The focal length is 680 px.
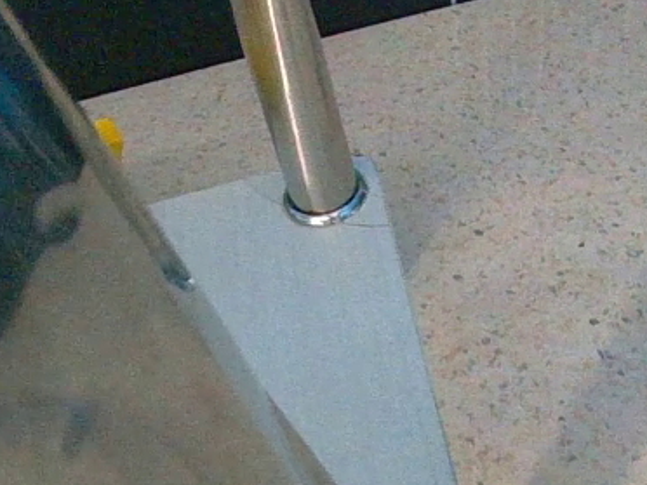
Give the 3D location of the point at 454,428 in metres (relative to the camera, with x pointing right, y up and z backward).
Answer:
(0.049, -0.069, -0.248)

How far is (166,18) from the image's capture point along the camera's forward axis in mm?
424

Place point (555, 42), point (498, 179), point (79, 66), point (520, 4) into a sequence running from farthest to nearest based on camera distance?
point (79, 66)
point (520, 4)
point (555, 42)
point (498, 179)

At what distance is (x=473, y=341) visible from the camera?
10.69 inches

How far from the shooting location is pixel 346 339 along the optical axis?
0.21 m

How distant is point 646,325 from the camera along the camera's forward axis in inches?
10.21

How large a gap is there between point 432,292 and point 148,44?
255 mm

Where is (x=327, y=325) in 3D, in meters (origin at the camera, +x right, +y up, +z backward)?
(0.001, -0.026, -0.211)

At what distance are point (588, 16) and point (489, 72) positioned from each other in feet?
0.23

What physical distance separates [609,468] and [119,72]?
368mm

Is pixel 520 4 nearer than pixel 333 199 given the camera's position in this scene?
No

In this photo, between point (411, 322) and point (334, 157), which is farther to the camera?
point (334, 157)

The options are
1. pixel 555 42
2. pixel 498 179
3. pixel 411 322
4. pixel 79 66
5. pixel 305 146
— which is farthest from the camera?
pixel 79 66

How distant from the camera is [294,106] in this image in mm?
225

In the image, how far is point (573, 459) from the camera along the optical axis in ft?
0.76

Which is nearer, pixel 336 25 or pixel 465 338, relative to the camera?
pixel 465 338

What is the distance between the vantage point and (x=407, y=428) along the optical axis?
18.3 centimetres

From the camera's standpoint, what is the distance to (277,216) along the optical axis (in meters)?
0.25

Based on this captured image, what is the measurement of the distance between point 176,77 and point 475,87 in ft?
0.62

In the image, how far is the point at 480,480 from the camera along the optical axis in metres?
0.23

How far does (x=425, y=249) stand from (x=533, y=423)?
0.312ft

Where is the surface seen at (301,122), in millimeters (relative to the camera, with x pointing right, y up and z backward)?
(-7, 39, -229)

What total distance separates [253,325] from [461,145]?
17.6cm
